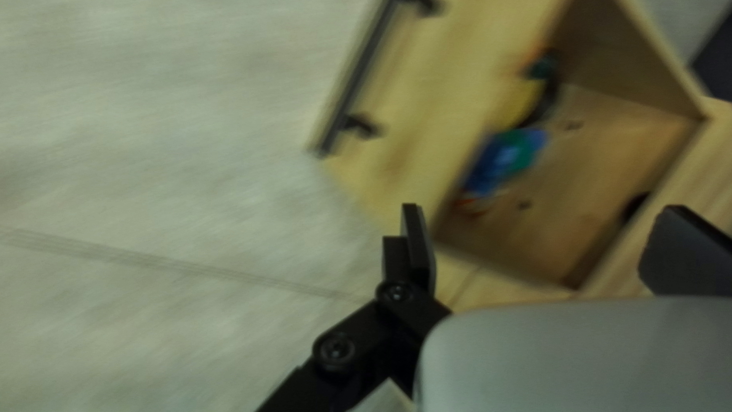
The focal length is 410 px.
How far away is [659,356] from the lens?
7.0 cm

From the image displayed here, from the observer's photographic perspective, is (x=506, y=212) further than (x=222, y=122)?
Yes

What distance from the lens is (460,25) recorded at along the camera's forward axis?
20.5 centimetres

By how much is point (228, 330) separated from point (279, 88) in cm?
21.9

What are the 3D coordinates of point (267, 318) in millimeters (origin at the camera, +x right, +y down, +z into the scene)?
(-92, 104, 379)

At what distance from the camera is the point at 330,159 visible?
10.97 inches

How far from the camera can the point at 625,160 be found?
0.992ft

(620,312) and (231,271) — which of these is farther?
(231,271)

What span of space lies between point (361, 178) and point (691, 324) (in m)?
0.18

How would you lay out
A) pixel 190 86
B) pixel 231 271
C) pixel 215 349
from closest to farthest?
1. pixel 190 86
2. pixel 231 271
3. pixel 215 349

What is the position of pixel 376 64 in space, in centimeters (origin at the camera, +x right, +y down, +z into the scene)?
(0.6, -8.7, 24.9)

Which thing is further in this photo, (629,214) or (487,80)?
(629,214)

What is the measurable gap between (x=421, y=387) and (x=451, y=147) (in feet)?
0.46

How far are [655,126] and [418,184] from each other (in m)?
0.20

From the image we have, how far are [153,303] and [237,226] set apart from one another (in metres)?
0.09

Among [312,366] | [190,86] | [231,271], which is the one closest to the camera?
[312,366]

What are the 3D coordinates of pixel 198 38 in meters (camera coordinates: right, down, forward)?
(-0.100, -0.100, 0.241)

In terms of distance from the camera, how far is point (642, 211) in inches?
10.88

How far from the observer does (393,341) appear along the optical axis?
102 mm

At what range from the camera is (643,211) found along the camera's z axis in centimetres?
27.6

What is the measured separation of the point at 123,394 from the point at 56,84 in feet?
0.86

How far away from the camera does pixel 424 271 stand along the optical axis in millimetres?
112

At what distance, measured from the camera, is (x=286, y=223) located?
13.20 inches
